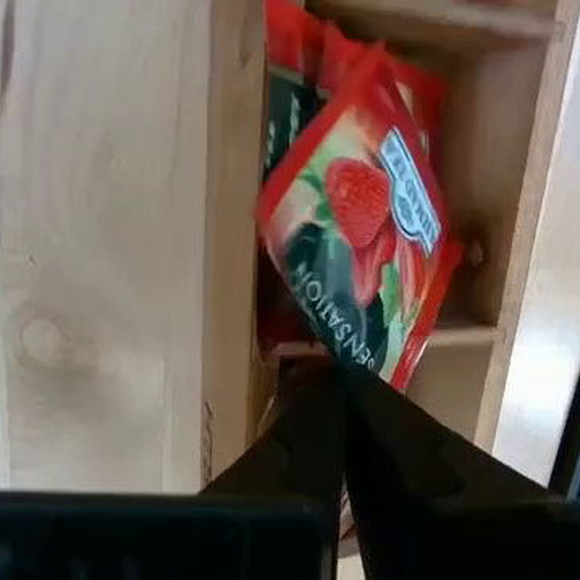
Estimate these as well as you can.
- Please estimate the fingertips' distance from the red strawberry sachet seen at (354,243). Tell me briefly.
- About 3.1 cm straight-line.
